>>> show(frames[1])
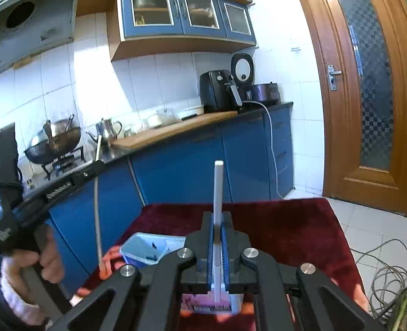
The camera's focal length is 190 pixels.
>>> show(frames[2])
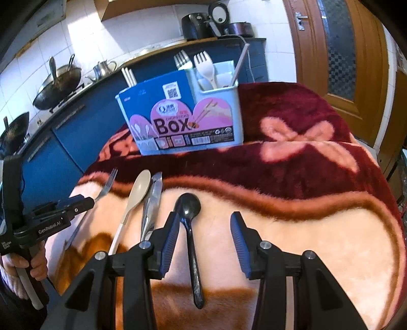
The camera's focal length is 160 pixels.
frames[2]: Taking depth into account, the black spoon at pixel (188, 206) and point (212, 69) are 20.0cm apart.
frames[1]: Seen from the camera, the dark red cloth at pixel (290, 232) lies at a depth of 36.6cm.
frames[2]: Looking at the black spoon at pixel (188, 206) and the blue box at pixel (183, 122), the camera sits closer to the black spoon.
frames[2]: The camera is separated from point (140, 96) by 18.5cm.
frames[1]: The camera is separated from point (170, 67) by 120.2cm.
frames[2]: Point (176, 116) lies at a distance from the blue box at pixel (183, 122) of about 1.3cm.
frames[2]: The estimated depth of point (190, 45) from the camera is 60.3cm.
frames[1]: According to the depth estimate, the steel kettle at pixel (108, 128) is 94.3cm from the camera.
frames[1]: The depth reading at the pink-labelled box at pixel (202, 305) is 22.9cm.
